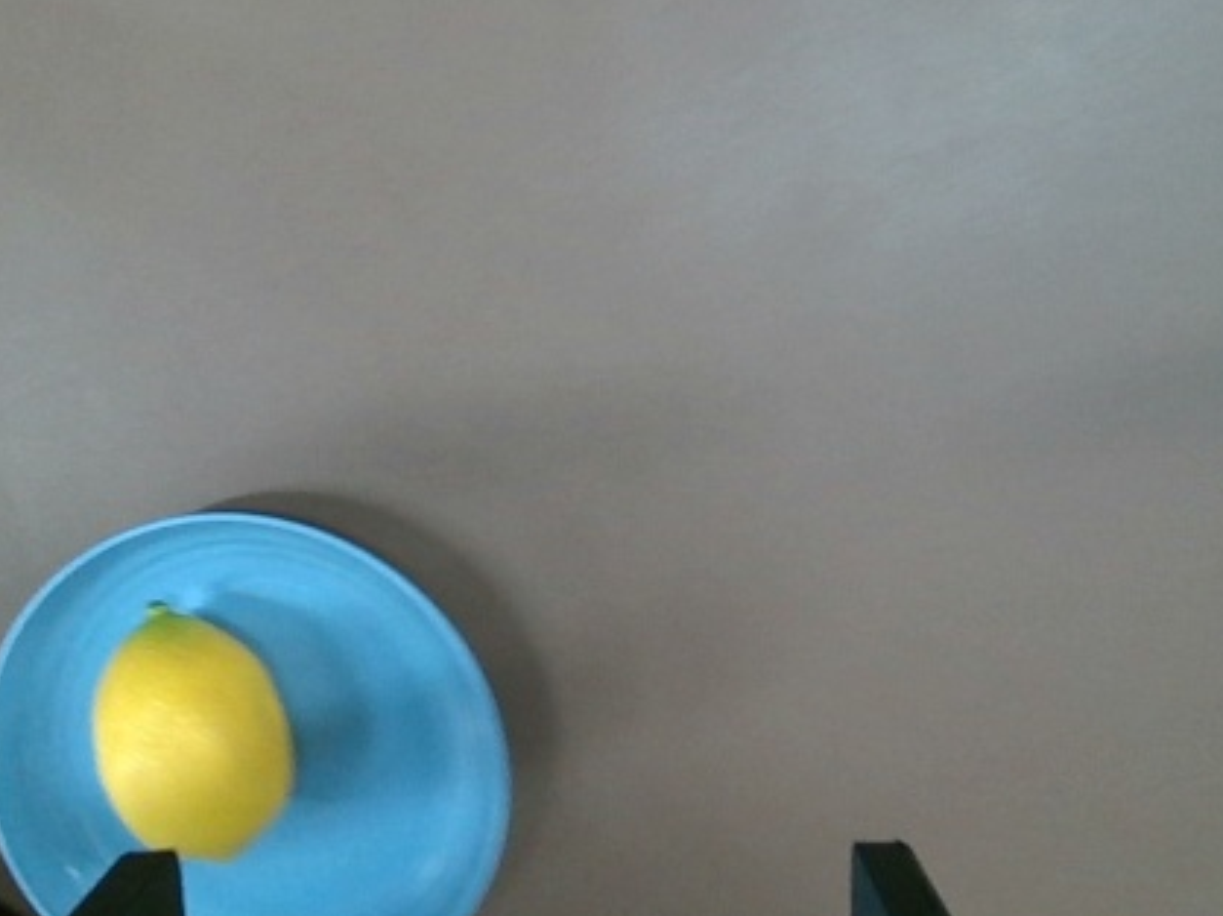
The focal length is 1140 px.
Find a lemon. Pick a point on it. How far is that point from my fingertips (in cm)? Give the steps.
Where the fingertips would meet: pixel (520, 861), depth ≈ 16.4 cm
Lemon: pixel (194, 750), depth ≈ 37.4 cm
Ahead = object depth - fingertip depth = 37.4 - 16.4 = 21.0 cm
Right of the fingertips ≈ -12.2 cm
Down from the fingertips ≈ 4.0 cm
Distance = √(ahead² + right² + down²) = √(21.0² + (-12.2)² + 4.0²) = 24.6 cm
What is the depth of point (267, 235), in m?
0.403
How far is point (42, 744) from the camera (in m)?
0.416
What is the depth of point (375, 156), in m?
0.396
